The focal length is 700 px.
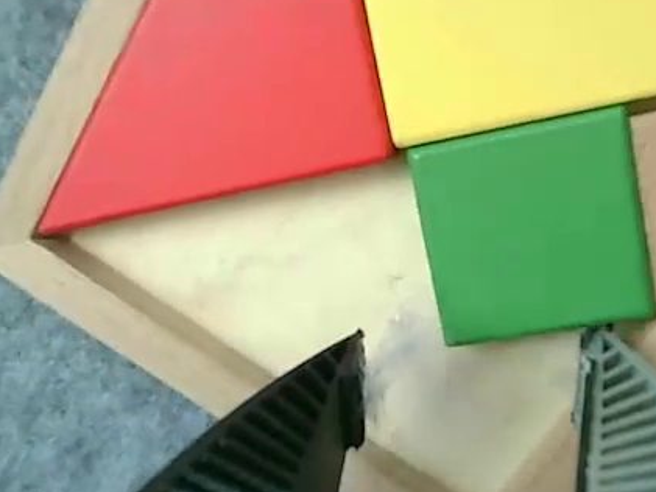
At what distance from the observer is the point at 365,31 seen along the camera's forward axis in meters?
0.14

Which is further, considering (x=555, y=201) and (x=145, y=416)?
(x=145, y=416)

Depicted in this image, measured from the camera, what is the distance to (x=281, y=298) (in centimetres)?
15.4

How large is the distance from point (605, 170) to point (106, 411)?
0.406 feet

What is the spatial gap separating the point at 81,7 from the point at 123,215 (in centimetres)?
4.3

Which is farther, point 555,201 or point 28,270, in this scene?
point 28,270

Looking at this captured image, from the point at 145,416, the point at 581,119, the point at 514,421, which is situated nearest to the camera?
the point at 581,119

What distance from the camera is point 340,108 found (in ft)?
0.45

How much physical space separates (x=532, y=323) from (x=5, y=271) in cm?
11.7

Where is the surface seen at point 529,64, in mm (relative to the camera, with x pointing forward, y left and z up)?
(128, -37, 34)

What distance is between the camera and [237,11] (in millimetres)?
140

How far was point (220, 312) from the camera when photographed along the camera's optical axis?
0.16 metres

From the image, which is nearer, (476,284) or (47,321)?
(476,284)

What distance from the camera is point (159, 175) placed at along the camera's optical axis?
15.1 centimetres

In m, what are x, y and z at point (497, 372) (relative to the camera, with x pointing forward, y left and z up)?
(0.146, -0.036, -0.027)

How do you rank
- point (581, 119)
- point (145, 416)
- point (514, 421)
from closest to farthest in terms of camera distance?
1. point (581, 119)
2. point (514, 421)
3. point (145, 416)

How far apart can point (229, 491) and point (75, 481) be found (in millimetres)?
102

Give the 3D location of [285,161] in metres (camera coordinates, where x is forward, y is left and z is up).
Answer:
(0.143, 0.008, 0.017)

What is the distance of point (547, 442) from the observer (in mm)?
145

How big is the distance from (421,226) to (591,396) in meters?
0.05

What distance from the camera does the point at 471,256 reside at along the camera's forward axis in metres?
0.14

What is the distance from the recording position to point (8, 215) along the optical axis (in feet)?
0.54
